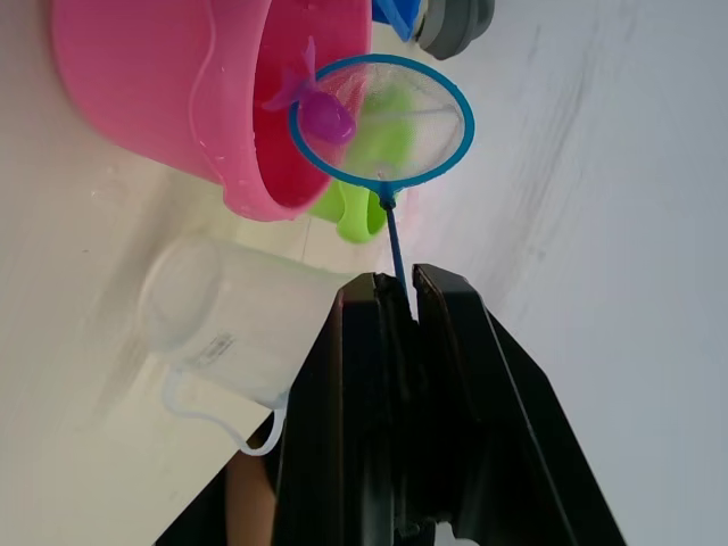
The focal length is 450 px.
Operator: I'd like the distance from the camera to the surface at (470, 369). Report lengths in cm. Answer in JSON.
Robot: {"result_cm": 6.1}
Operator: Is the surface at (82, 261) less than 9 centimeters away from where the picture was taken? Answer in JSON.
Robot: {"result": false}
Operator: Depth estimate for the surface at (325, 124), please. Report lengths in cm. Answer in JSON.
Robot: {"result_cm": 17.7}
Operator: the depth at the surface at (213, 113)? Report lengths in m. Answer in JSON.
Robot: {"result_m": 0.138}
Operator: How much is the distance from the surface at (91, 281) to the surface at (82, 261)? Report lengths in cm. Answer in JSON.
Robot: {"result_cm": 1.4}
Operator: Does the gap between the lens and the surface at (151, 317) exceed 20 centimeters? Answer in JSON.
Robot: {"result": true}
